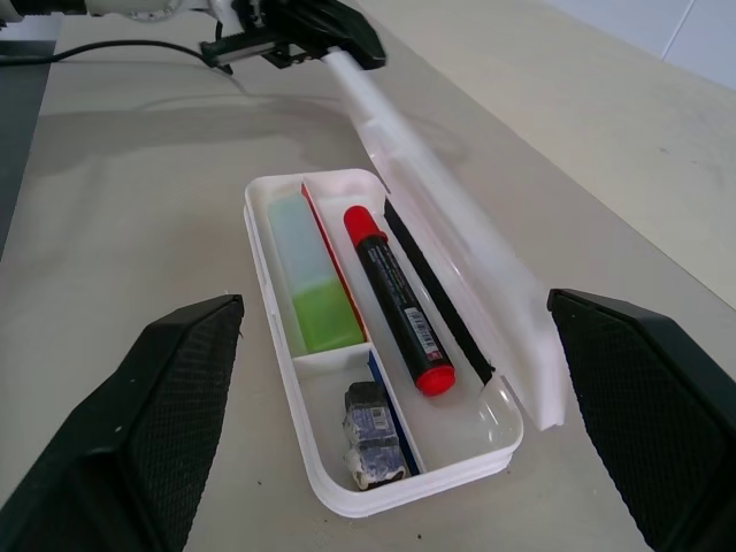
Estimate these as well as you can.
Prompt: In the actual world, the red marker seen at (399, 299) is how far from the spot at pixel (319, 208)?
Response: Approximately 0.099 m.

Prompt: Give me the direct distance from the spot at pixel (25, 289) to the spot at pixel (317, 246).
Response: Looks like 0.153 m.

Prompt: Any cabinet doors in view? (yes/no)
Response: No.

